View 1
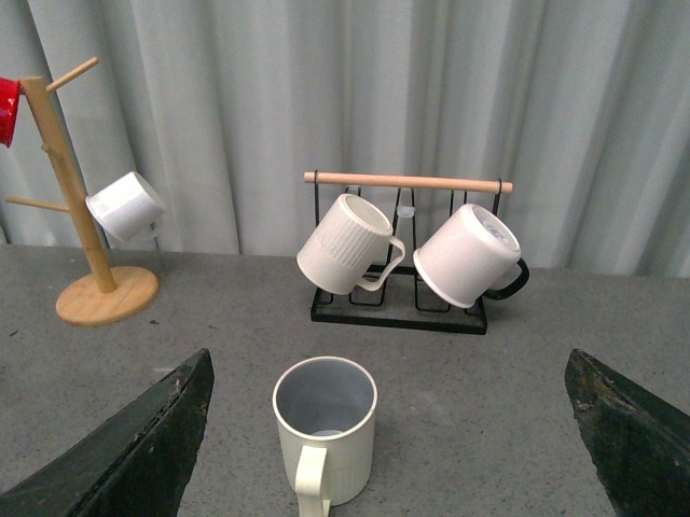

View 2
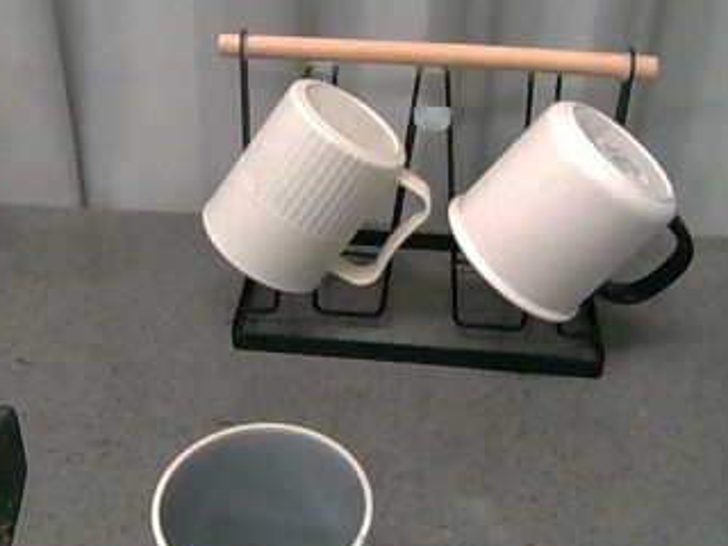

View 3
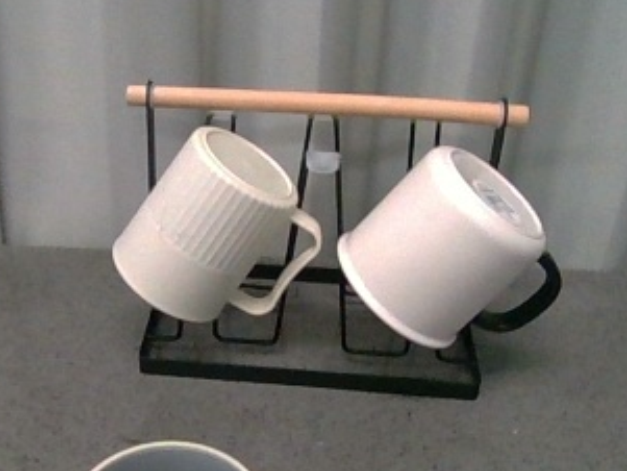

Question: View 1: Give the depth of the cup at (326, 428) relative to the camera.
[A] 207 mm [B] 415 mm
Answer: [B] 415 mm

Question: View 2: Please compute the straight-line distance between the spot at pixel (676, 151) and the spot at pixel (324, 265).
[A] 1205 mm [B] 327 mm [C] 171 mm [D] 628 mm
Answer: [B] 327 mm

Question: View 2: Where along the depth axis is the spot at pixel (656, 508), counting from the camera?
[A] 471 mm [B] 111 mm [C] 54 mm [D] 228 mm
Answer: [A] 471 mm

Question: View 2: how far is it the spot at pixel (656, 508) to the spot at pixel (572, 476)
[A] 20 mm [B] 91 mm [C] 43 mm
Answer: [C] 43 mm

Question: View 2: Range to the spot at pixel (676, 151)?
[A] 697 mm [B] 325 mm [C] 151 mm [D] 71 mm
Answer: [A] 697 mm

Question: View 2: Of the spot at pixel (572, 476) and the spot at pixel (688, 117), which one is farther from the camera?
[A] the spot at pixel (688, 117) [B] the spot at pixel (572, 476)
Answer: [A] the spot at pixel (688, 117)

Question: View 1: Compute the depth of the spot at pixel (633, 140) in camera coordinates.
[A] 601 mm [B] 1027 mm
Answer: [A] 601 mm

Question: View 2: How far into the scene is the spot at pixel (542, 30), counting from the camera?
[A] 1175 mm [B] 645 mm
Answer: [B] 645 mm

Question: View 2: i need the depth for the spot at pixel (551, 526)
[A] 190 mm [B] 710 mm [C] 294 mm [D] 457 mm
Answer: [D] 457 mm

